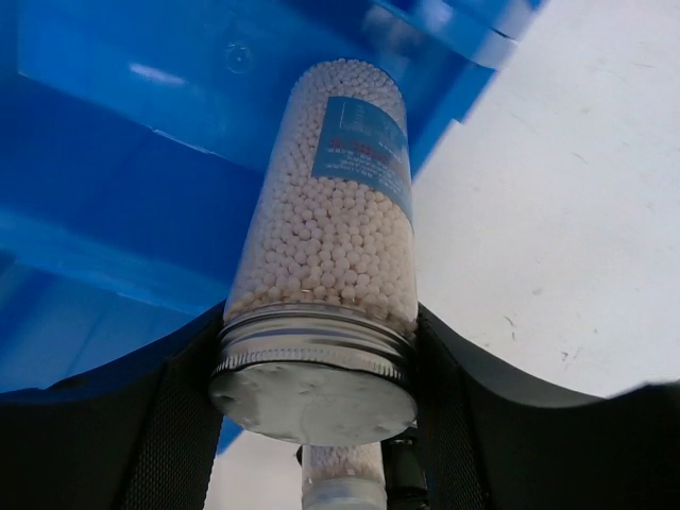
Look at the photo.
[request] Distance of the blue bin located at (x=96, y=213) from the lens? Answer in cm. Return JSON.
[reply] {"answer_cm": 18.8}
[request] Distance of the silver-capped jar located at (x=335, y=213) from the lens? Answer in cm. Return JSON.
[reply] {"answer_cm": 12.6}
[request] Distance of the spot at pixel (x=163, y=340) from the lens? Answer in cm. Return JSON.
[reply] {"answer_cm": 10.4}
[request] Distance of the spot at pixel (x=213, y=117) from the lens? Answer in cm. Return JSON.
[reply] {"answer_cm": 25.0}
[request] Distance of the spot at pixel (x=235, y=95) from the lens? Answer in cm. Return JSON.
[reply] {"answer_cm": 24.2}
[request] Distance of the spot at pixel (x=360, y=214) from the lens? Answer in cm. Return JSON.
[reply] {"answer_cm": 12.8}
